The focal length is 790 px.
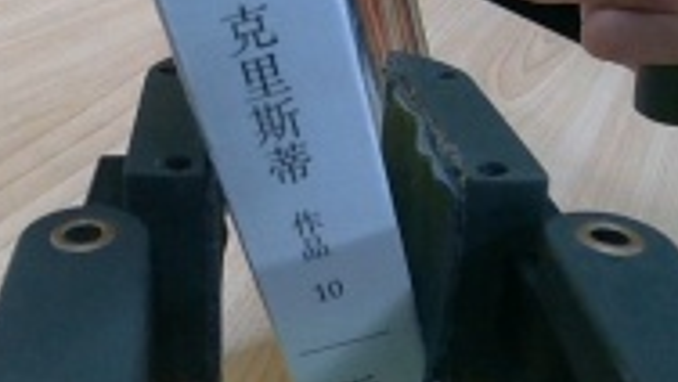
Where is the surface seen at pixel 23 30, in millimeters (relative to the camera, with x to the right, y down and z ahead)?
(-137, -70, 324)

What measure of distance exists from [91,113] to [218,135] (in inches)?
9.39

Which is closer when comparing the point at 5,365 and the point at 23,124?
the point at 5,365

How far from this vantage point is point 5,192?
253mm

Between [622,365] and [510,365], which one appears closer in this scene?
[622,365]

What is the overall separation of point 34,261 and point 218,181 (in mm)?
21

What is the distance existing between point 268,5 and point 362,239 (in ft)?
0.086

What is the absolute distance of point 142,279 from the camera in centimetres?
6.8

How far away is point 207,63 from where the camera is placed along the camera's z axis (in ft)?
0.241

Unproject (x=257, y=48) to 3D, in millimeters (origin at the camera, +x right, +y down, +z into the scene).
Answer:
(-8, -13, 73)

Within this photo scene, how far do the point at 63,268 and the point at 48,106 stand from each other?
0.800 feet

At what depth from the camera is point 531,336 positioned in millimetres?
81

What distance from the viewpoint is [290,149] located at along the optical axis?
0.077 meters

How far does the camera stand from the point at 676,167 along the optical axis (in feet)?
1.322

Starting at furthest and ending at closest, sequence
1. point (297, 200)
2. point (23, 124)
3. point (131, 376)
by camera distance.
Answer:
1. point (23, 124)
2. point (297, 200)
3. point (131, 376)

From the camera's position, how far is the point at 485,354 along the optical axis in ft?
0.291

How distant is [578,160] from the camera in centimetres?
38.0

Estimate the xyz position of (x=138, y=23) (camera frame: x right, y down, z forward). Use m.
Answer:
(-0.094, -0.079, 0.355)

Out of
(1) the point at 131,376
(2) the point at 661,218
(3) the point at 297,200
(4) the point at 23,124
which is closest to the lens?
(1) the point at 131,376

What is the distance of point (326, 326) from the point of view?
0.283ft

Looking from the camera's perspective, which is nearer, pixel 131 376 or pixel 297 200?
pixel 131 376

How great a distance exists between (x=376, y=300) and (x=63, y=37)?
28.4cm

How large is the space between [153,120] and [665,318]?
0.185 ft
